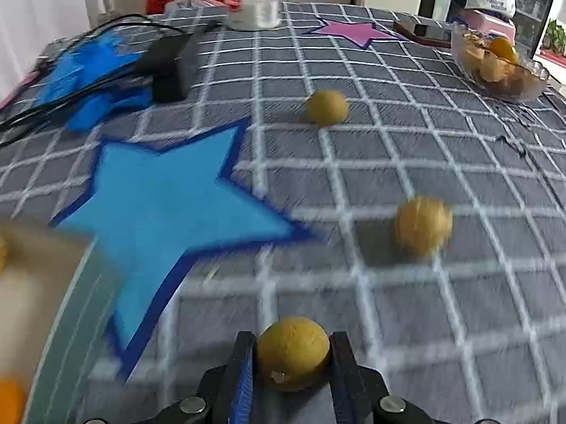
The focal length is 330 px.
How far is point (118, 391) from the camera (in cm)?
11.5
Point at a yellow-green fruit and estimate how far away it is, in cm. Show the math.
Position in the image: (294, 345)
Edge pixels: (257, 354), (327, 354)
Apparent size = 327 - 257 = 70 px
Real size ~ 2.4 cm
Distance from the camera = focal length * real size / apparent size = 330 * 2.4 / 70 = 11.3 cm
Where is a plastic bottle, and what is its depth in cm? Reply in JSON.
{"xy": [261, 6], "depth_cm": 30.2}
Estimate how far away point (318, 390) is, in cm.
12.0
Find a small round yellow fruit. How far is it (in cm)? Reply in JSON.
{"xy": [425, 222], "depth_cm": 14.1}
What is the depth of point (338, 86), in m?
0.245
